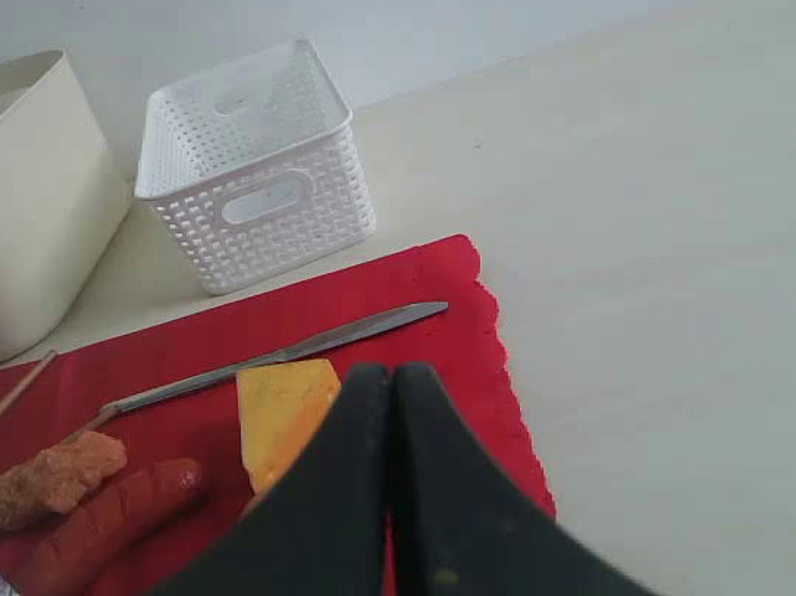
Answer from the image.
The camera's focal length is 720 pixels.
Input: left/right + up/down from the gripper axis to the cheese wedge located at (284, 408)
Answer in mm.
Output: The in-plane displacement from the gripper axis to the cheese wedge located at (284, 408) amounts to 47 mm to the left and 130 mm down.
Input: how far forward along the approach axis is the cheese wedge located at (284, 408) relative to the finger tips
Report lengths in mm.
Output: The axial distance from the jaws to the cheese wedge located at (284, 408) is 186 mm.
